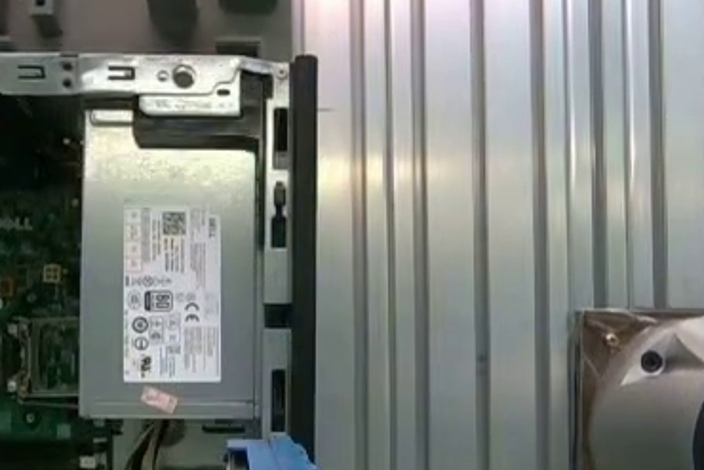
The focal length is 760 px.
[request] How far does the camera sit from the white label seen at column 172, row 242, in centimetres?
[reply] 33.1 centimetres
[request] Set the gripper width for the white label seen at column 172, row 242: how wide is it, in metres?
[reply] 0.042 metres
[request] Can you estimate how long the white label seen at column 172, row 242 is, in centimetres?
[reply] 7.6 centimetres
